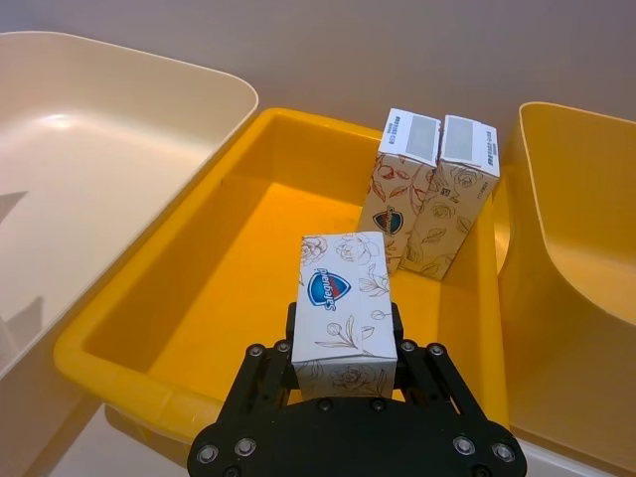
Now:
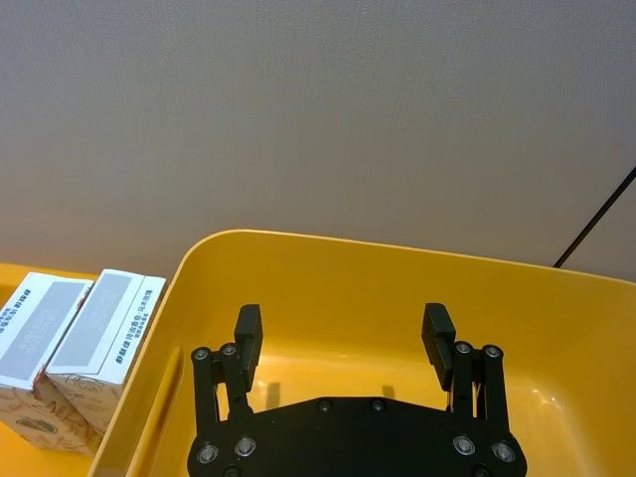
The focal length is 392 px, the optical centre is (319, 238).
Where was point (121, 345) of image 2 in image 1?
[487, 156]
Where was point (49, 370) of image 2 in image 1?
[443, 158]
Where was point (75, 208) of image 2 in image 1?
[408, 76]
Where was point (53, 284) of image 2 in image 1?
[414, 117]
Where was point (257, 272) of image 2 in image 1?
[546, 149]
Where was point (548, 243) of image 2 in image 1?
out of view
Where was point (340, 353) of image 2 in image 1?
[577, 251]
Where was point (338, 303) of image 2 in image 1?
[602, 192]
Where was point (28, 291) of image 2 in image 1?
[398, 117]
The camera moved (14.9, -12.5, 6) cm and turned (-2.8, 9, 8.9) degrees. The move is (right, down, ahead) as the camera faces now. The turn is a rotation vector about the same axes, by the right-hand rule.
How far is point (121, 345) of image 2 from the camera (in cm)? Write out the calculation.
Match in image 1: (487, 156)
Lens distortion: small
Corrected for the turn = (487, 156) rotated by (2.8, -9, -8.9) degrees = (405, 121)
Parallax in x = 405 - 121 = 284 px
Pixels from centre = 405 - 319 = 86 px
Depth = (focal length · move right - pixels from centre · move ahead) / parallax = (392 · 14.9 - 86 · 6) / 284 = (5840.8 - 516) / 284 = 5324.8 / 284 = 18.7 cm
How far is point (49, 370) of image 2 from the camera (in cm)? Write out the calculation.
Match in image 1: (443, 158)
Lens distortion: small
Corrected for the turn = (443, 158) rotated by (2.8, -9, -8.9) degrees = (364, 128)
Parallax in x = 364 - 49 = 315 px
Pixels from centre = 364 - 319 = 45 px
Depth = (focal length · move right - pixels from centre · move ahead) / parallax = (392 · 14.9 - 45 · 6) / 315 = (5840.8 - 270) / 315 = 5570.8 / 315 = 17.7 cm
